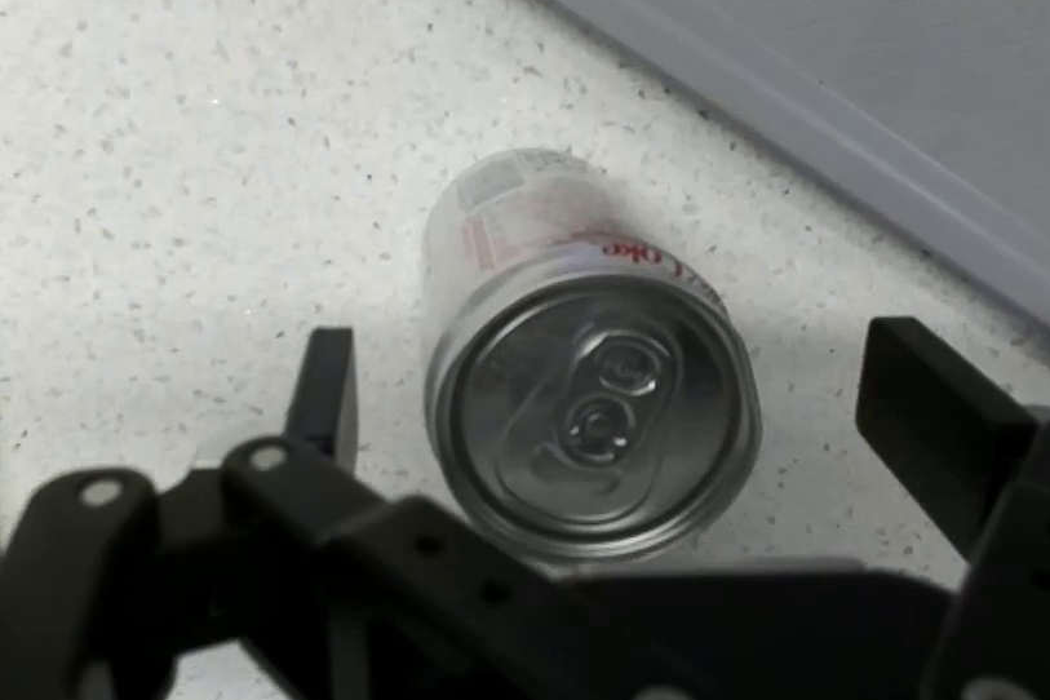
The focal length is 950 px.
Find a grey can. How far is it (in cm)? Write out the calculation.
Position in the image: (586, 376)
Edges: (426, 359), (744, 349)
Apparent span = √((744 - 426)² + (359 - 349)²) = 318 px
Actual span ≈ 5.3 cm
Depth = focal length × actual span / apparent span = 950 × 5.3 / 318 = 15.8 cm
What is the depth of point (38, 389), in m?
0.262
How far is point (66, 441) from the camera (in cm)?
26.6
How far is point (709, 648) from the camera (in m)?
0.087
